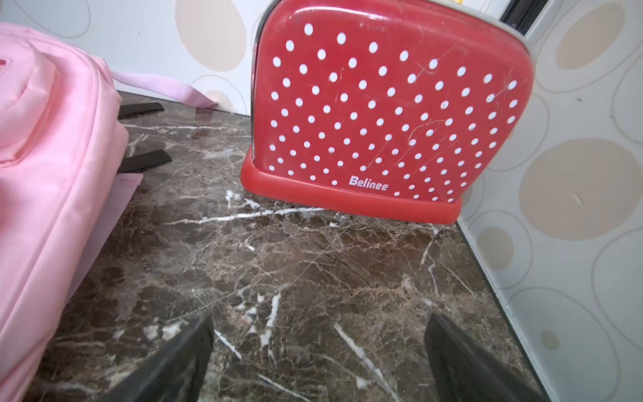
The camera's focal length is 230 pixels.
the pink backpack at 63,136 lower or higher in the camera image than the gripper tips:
Higher.
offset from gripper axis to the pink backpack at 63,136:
Left 19.0 cm, up 5.3 cm.
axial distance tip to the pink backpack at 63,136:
10.4 cm.
